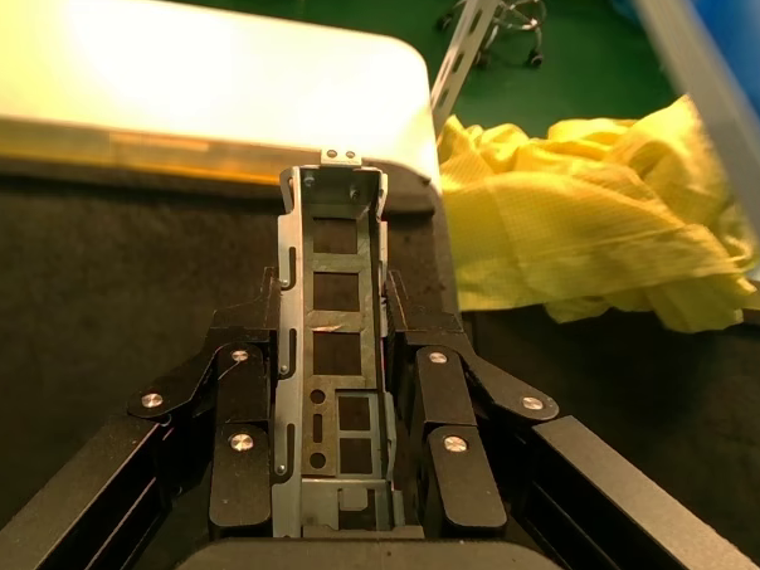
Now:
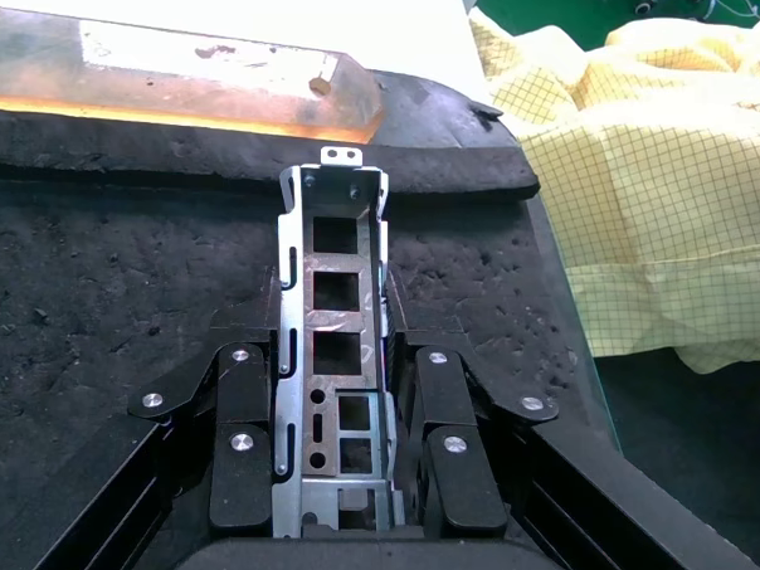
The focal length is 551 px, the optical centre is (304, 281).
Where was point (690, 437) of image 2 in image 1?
[547, 360]
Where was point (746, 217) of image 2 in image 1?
[568, 232]
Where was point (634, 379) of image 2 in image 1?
[519, 327]
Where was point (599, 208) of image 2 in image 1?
[493, 226]
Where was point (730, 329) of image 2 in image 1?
[564, 295]
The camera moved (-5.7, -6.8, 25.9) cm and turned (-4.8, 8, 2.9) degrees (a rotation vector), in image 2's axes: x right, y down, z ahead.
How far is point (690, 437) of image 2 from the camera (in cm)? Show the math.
Match in image 1: (547, 360)
Lens distortion: small
With the camera's turn undone = (547, 360) rotated by (4.8, -8, -2.9) degrees = (461, 301)
Shift in x = 461 - 690 = -229 px
Pixels from centre = 461 - 304 = 157 px
Depth = (focal length * move right - pixels from centre * move ahead) / shift = (551 * (-5.7) - 157 * 25.9) / (-229) = (-3140.7 - 4066.3) / (-229) = -7207 / (-229) = 31.5 cm
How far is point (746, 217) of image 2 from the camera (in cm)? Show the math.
Match in image 1: (568, 232)
Lens distortion: small
With the camera's turn undone = (568, 232) rotated by (4.8, -8, -2.9) degrees = (477, 178)
Shift in x = 477 - 746 = -269 px
Pixels from centre = 477 - 304 = 173 px
Depth = (focal length * move right - pixels from centre * move ahead) / shift = (551 * (-5.7) - 173 * 25.9) / (-269) = (-3140.7 - 4480.7) / (-269) = -7621.4 / (-269) = 28.3 cm
